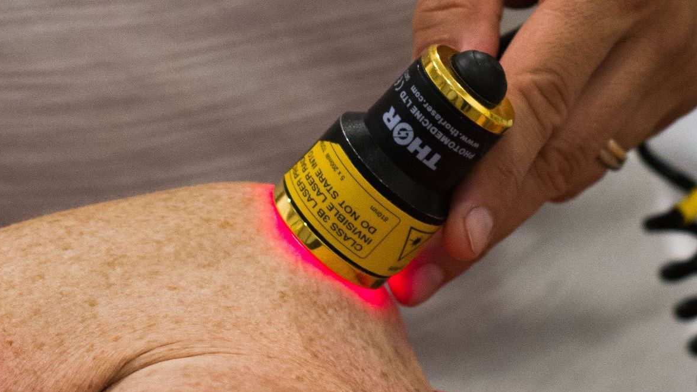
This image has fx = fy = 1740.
How long would a straight line from the surface at [40, 152] to the gold metal ring on probe at [462, 93] be (m)? Just the number.
0.235

From the surface at [66, 139], how far is the surface at [349, 59] (m)? Just the number.
0.118

whats closer to the camera the surface at [40, 152] or the surface at [333, 291]
surface at [333, 291]

